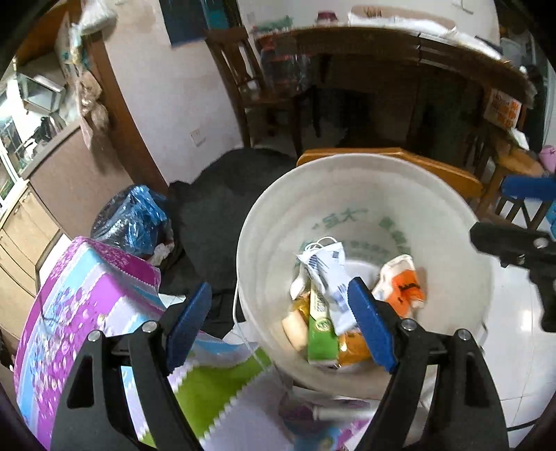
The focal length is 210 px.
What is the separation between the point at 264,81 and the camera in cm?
127.1

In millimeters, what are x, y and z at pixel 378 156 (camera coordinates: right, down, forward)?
(120, -88, 230)

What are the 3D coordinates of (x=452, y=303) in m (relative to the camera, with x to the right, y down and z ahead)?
(0.202, 0.087, 0.177)

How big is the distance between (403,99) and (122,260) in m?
0.89

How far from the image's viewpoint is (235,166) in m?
1.05

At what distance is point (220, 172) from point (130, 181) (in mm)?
579

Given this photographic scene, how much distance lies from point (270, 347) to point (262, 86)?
5.251 ft

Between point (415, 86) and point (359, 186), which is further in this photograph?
point (415, 86)

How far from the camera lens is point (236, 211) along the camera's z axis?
76.7cm

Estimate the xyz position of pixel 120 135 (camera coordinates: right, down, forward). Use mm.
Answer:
(-753, -444, 726)

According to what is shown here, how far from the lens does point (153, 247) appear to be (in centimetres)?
81.9

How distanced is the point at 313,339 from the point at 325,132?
1.47m

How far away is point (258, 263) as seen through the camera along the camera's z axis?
224 mm

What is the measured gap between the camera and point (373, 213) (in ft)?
0.98

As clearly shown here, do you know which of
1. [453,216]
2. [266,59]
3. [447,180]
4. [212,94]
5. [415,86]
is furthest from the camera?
[266,59]

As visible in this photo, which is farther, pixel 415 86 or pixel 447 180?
pixel 415 86

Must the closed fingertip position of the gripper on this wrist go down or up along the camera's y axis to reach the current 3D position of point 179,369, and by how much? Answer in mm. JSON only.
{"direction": "down", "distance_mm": 89}

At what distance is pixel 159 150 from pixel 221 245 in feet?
2.02

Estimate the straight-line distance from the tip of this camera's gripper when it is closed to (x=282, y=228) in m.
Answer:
0.14

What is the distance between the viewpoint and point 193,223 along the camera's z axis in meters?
0.78

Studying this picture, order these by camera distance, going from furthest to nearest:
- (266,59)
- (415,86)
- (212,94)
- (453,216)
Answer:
(266,59) → (212,94) → (415,86) → (453,216)

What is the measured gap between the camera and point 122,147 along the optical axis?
80.7 cm

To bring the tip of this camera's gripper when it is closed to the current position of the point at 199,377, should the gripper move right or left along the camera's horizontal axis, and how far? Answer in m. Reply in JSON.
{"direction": "left", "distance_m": 0.067}

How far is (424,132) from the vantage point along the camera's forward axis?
0.80 meters

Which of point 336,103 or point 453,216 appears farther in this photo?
point 336,103

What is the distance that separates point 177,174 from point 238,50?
3.056ft

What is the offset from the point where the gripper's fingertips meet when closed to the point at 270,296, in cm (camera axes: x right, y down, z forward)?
(-1.1, 4.9, 12.4)
